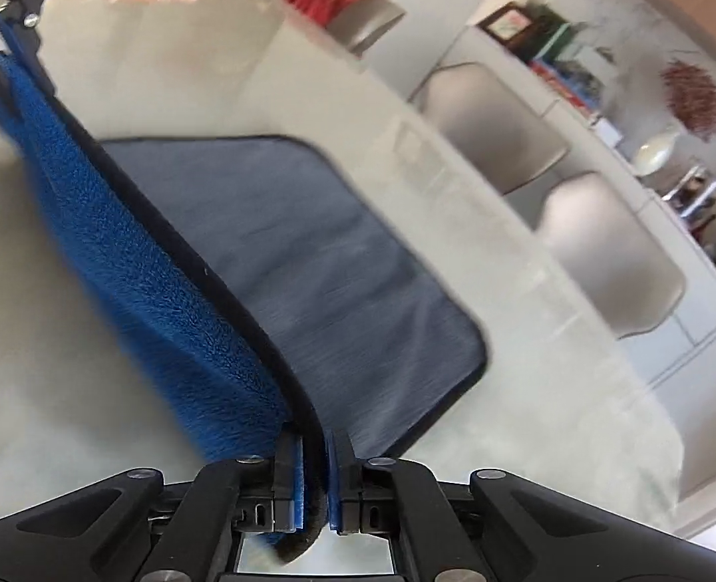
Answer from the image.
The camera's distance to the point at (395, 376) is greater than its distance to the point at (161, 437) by 12.2 centimeters.
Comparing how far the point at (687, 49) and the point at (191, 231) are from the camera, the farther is the point at (687, 49).
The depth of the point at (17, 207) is 23.5 centimeters.
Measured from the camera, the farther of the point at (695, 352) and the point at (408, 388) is the point at (695, 352).
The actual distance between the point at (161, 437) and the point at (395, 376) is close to 16.7 centimeters.
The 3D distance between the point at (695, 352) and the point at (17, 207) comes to 155.4 centimeters.
